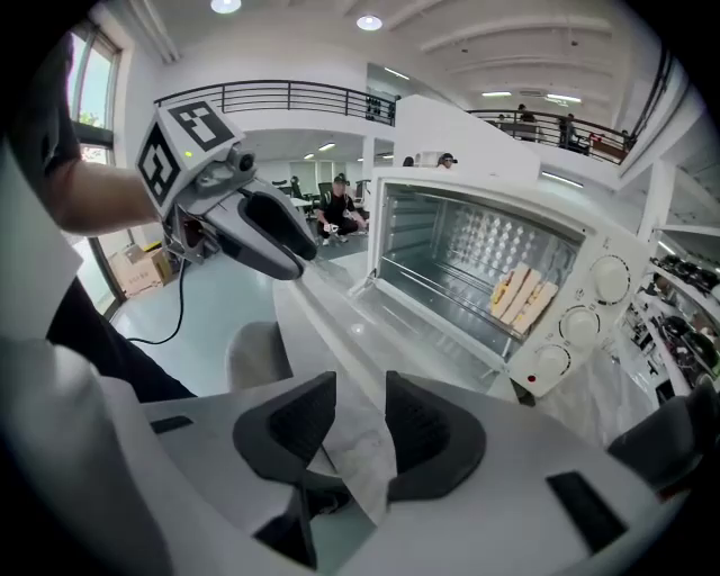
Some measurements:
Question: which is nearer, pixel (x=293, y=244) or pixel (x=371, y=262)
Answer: pixel (x=293, y=244)

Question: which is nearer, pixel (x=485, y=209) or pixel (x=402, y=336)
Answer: pixel (x=402, y=336)

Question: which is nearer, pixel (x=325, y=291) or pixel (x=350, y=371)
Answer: pixel (x=350, y=371)

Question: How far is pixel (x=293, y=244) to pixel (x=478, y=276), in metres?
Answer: about 0.466 m

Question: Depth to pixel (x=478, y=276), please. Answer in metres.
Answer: about 0.417 m

